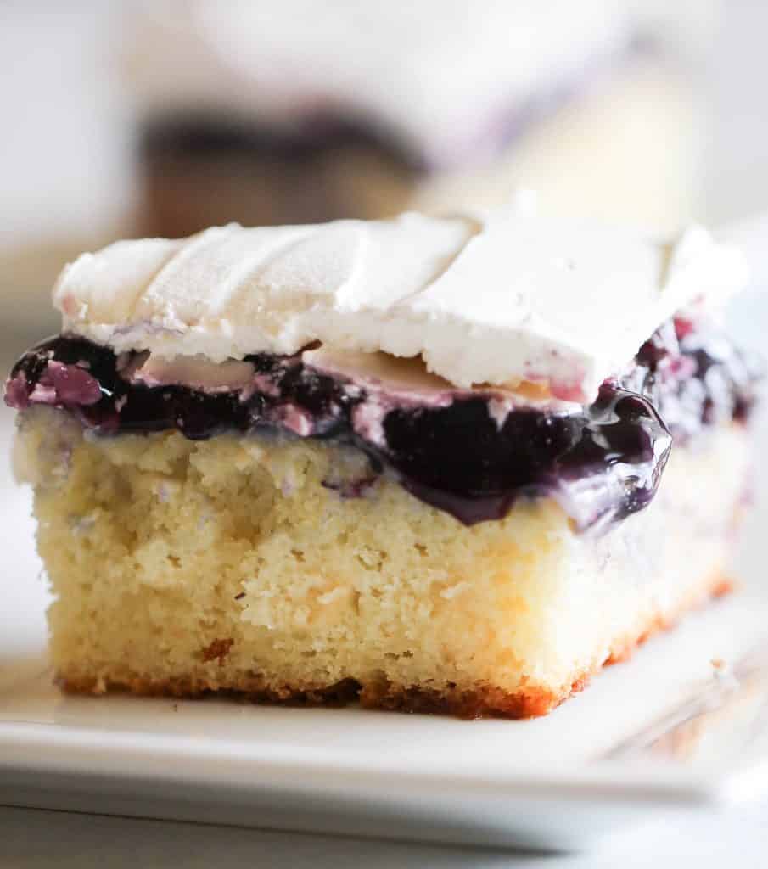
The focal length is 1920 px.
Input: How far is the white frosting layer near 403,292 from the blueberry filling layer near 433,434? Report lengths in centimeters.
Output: 1.8 centimeters.
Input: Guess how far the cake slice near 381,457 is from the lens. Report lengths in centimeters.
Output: 21.3 centimeters.
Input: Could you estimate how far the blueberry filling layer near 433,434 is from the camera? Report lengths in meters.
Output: 0.209 meters.
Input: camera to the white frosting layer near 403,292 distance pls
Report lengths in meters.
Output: 0.216 meters.
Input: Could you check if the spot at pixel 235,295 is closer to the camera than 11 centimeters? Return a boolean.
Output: False
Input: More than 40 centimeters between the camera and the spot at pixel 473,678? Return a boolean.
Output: False
